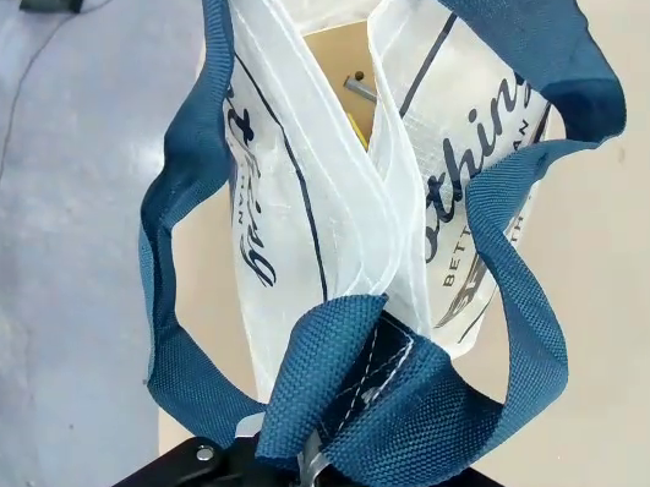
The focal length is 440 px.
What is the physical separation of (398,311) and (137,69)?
54.08 inches

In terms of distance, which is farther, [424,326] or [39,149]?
[39,149]

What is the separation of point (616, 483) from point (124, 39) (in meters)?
1.562

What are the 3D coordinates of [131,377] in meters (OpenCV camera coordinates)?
(-0.663, 0.451, 1.362)

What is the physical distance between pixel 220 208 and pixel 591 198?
0.307m

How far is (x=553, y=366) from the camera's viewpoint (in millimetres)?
86

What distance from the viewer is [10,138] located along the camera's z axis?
1.307 meters

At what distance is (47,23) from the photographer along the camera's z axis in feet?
4.021

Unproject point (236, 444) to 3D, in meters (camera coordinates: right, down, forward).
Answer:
(-0.022, 0.049, 0.099)

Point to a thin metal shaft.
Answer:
(361, 87)

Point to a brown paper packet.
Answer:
(337,55)

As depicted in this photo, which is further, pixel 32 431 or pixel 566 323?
pixel 32 431

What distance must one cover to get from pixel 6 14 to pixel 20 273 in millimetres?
1038

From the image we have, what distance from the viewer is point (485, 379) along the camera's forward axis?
35.9 centimetres

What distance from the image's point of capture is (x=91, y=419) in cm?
142.3

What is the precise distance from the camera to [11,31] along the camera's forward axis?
124.9cm

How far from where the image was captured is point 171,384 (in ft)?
0.376

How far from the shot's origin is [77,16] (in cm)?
120.7

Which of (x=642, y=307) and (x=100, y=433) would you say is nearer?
(x=642, y=307)
